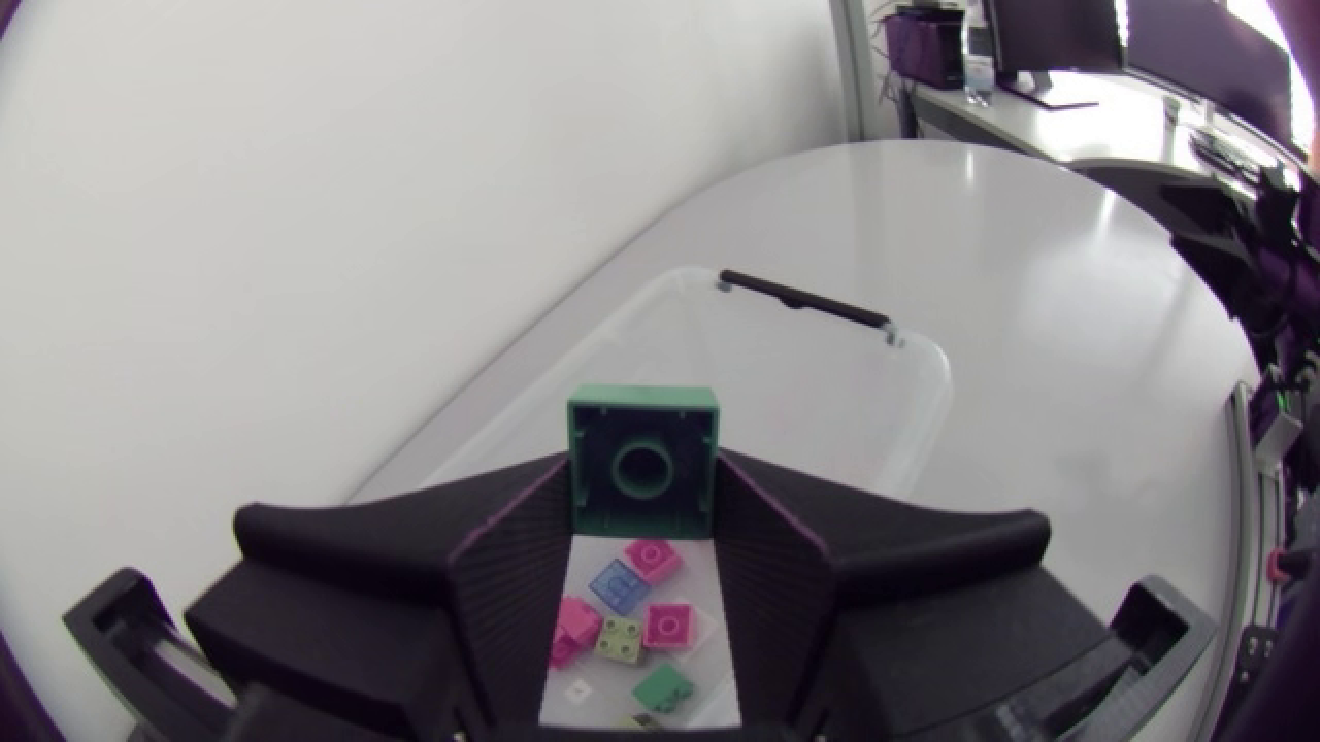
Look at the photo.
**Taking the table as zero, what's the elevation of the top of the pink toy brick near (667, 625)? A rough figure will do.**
It reaches 20 mm.

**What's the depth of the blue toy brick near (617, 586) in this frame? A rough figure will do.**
The depth is 301 mm.

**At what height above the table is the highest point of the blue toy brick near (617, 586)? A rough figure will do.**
It reaches 25 mm.

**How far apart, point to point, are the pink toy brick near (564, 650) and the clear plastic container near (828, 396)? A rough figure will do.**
Around 246 mm, point to point.

